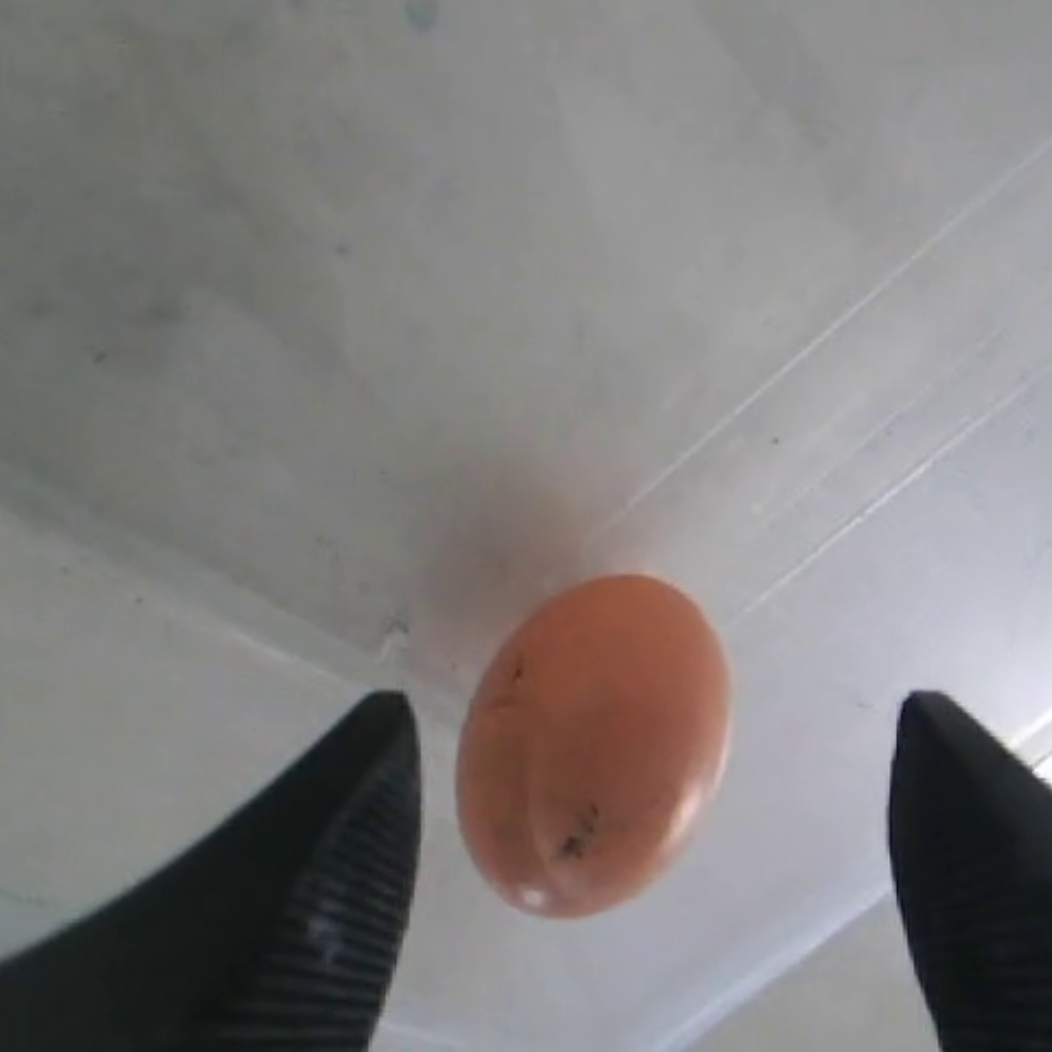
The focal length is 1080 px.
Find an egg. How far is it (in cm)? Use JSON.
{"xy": [599, 744], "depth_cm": 16.0}
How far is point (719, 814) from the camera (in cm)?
24.5
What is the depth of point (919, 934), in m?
0.114
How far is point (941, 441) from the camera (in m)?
0.204
